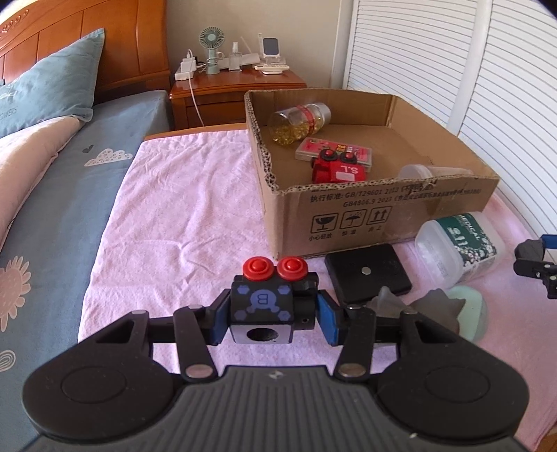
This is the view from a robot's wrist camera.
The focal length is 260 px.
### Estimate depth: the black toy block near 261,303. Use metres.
0.128

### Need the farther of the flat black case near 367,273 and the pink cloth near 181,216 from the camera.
pink cloth

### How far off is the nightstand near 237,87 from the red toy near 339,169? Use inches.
27.9

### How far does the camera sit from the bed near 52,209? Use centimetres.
37.7

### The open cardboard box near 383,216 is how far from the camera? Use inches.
8.0

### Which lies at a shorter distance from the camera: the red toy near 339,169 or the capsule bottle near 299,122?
red toy

